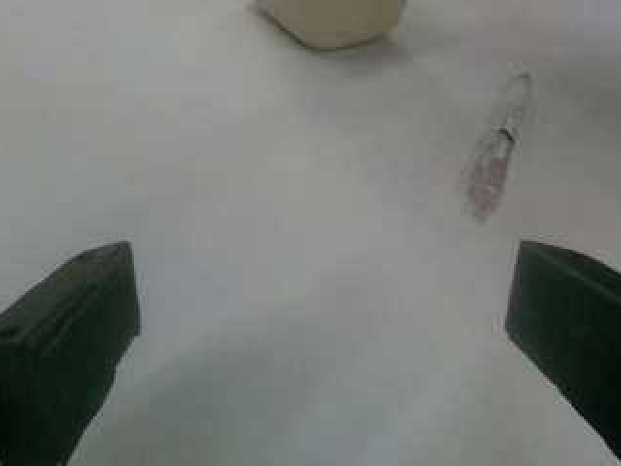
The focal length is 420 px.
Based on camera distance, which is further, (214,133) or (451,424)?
(214,133)

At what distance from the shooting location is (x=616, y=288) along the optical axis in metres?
0.074

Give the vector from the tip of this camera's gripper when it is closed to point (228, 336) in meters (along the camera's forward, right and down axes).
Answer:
(0.021, -0.029, 0.026)

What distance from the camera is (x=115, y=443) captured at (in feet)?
0.360

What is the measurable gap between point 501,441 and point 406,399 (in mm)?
32

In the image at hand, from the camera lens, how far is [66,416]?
0.205ft

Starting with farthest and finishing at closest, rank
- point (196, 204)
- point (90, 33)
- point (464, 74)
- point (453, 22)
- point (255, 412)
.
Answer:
point (453, 22) → point (464, 74) → point (90, 33) → point (196, 204) → point (255, 412)

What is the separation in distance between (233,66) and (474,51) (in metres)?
0.179

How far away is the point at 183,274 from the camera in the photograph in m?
0.145

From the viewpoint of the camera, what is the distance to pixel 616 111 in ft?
0.961

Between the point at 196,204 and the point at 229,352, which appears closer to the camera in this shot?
the point at 229,352

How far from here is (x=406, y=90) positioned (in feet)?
0.828

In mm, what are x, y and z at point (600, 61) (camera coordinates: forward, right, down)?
(339, 223, -133)

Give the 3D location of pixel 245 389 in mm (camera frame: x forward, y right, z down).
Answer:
(127, -20, 48)

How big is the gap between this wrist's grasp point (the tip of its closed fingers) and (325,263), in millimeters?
48

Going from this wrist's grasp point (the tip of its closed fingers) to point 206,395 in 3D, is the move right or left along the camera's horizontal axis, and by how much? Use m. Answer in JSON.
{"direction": "left", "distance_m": 0.033}

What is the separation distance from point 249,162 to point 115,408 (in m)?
0.112

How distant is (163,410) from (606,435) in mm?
103

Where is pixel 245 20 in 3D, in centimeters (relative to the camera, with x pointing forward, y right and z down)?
(26.2, -4.1, -13.4)

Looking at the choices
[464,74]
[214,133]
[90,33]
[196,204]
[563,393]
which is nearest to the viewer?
[563,393]

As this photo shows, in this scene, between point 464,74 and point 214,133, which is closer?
point 214,133

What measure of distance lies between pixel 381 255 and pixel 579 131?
17.9 cm

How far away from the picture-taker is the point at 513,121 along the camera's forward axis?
9.46 inches

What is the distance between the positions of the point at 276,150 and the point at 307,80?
2.51 inches

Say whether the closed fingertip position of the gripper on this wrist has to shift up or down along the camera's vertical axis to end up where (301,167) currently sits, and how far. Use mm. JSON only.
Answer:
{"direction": "up", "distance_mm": 37}

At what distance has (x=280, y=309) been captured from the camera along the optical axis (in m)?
0.146

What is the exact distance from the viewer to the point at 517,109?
0.251 m
